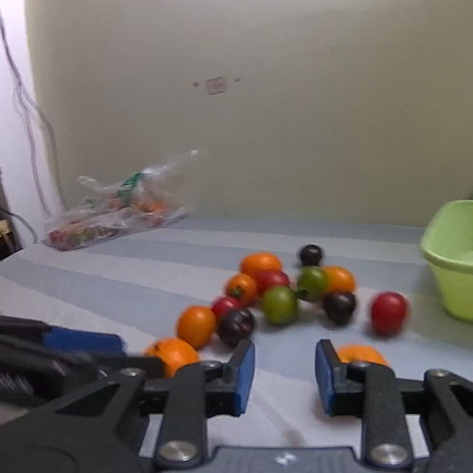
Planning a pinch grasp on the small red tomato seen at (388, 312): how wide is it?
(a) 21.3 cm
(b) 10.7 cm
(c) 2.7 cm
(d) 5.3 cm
c
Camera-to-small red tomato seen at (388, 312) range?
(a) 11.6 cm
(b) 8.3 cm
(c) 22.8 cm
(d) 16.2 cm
c
